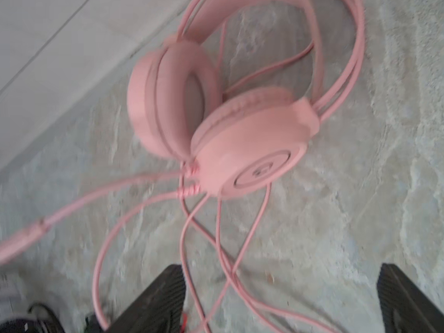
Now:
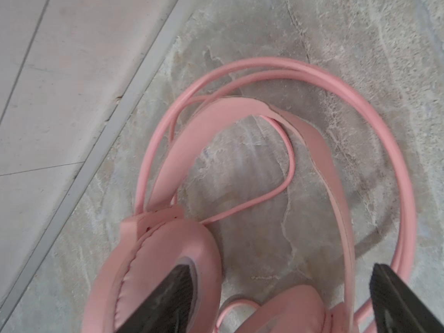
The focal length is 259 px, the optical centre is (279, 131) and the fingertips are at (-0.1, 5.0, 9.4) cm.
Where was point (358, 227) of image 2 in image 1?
[358, 106]
